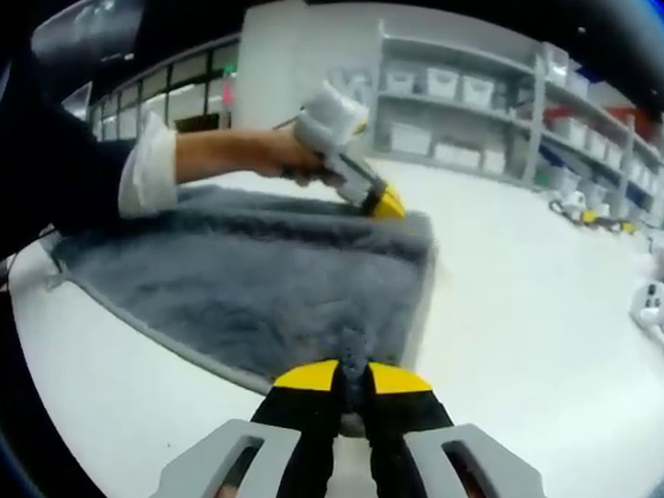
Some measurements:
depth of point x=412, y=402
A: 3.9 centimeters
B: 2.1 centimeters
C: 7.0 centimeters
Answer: C
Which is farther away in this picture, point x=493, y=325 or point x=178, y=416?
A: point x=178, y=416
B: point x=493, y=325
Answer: B
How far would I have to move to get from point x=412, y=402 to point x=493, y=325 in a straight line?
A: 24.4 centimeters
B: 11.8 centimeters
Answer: B
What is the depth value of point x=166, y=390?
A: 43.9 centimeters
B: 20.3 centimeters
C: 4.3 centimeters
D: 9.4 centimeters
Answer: D
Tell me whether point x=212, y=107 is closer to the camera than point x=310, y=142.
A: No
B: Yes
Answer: A
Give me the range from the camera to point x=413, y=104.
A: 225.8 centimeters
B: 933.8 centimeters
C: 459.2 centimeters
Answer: A
